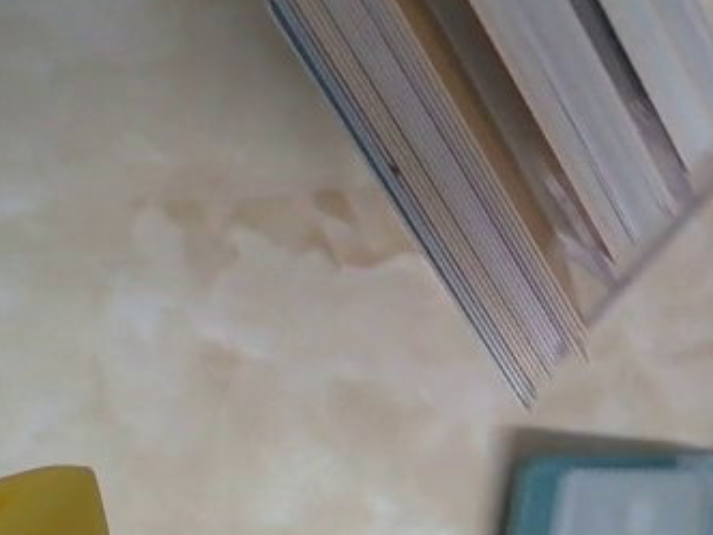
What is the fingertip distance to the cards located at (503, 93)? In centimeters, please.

I estimate 9 centimeters.

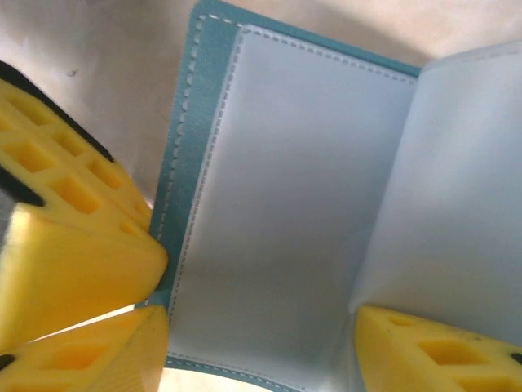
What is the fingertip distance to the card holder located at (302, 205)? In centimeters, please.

I estimate 4 centimeters.

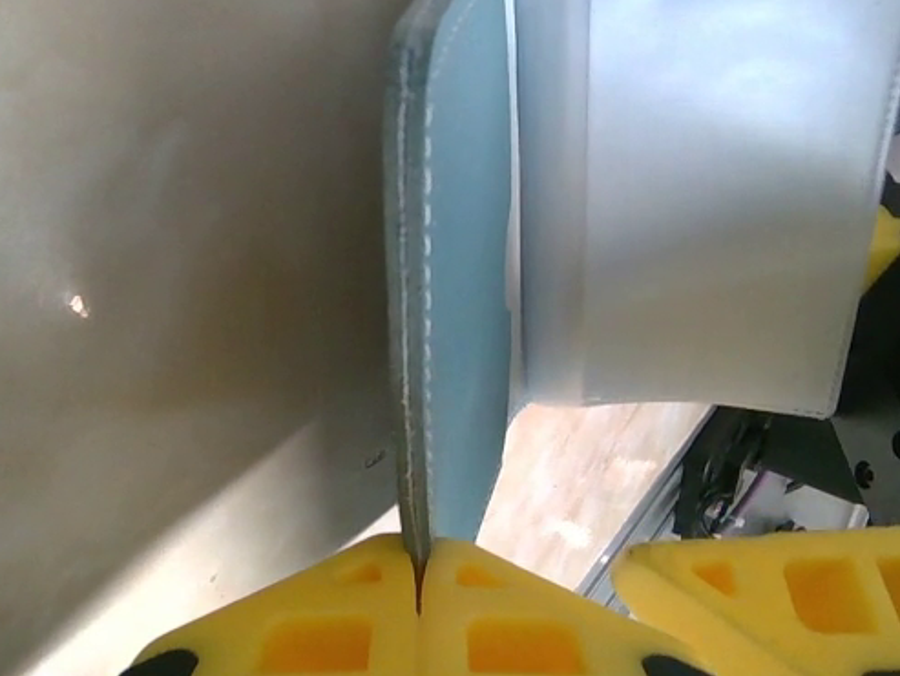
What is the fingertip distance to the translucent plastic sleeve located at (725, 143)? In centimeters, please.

I estimate 8 centimeters.

